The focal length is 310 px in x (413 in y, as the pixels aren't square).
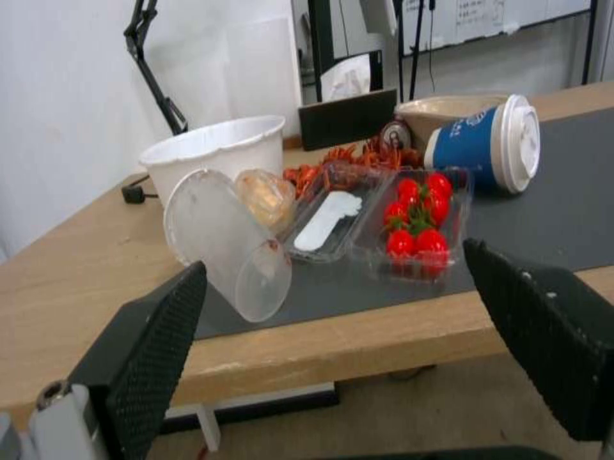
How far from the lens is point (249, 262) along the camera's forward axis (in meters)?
0.25

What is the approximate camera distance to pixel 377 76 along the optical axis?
2.50 m

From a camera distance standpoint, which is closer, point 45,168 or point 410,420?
point 45,168

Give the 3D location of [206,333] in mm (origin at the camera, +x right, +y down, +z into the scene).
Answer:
(-86, 63, 268)

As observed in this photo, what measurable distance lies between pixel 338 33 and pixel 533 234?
2.42 m

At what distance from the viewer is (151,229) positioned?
1.616 feet

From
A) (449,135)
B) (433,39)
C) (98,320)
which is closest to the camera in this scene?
(98,320)

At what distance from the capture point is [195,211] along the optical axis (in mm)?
293

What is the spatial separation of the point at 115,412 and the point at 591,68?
138.84 inches

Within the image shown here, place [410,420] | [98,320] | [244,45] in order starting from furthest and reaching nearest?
[410,420]
[244,45]
[98,320]

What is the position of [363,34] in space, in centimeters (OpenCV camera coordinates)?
(45.9, -121.7, 248.6)

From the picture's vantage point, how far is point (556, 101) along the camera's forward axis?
69.2cm

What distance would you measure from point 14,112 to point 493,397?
153.6cm

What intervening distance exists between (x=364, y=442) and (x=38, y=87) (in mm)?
1175

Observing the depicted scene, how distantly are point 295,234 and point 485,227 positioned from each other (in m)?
0.20

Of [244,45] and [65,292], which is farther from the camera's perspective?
[244,45]

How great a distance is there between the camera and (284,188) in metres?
0.38

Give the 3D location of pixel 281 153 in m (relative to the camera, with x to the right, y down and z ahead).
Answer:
(-0.037, -0.093, 0.468)

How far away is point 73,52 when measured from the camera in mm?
746

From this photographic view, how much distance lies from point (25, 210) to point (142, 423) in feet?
3.59

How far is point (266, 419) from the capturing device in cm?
110.8

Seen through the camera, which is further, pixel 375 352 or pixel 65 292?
pixel 65 292

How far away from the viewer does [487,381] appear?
1080 mm
